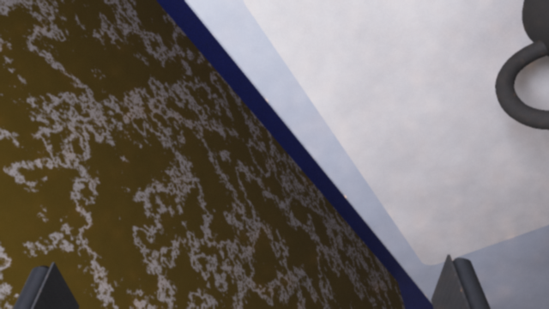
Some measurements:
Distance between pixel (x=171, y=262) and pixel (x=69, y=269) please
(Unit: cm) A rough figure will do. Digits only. 18
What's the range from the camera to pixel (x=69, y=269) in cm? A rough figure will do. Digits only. 50
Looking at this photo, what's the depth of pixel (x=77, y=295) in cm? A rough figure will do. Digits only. 49
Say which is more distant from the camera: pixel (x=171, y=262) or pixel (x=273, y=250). pixel (x=273, y=250)
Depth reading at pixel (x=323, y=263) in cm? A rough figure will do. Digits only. 118
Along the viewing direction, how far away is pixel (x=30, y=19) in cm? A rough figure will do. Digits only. 63
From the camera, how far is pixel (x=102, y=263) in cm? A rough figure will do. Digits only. 54
